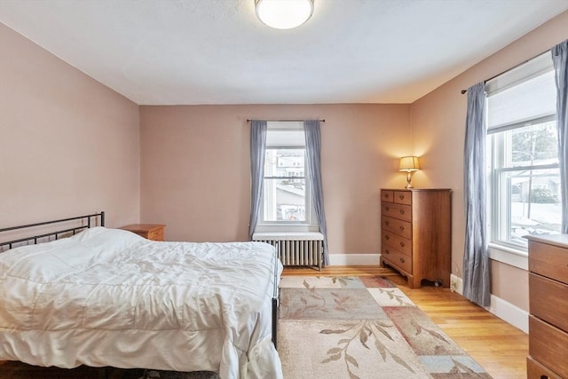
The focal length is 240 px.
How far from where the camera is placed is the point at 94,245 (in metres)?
2.19

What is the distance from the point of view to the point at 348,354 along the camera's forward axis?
1890 mm

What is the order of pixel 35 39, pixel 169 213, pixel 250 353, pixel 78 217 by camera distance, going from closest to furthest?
pixel 250 353 < pixel 35 39 < pixel 78 217 < pixel 169 213

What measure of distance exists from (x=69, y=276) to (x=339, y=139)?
11.9 ft

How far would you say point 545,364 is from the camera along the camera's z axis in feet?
4.80

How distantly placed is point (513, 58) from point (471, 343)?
2.61 metres

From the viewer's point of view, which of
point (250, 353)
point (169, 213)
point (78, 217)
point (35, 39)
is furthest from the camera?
point (169, 213)

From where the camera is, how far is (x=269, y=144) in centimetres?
405

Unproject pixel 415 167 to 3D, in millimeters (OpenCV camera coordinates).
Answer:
(1978, -333, 3629)

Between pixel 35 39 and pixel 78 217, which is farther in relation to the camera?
pixel 78 217

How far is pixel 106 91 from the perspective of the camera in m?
3.18

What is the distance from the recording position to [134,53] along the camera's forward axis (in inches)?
94.7

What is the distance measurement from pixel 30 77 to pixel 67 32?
57 cm

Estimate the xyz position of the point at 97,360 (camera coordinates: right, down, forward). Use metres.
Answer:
(-1.09, 1.00, 1.41)

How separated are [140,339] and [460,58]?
368 centimetres

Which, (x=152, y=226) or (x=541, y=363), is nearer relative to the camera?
(x=541, y=363)

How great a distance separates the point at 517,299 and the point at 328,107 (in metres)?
3.27

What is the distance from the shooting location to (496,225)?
254 centimetres

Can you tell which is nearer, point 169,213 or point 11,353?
point 11,353

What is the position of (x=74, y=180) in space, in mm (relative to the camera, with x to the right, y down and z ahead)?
(-2320, -98, 2672)

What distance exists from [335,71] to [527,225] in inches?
97.5

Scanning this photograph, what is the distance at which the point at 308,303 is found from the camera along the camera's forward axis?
2.70 m

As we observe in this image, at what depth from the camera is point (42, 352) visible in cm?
142
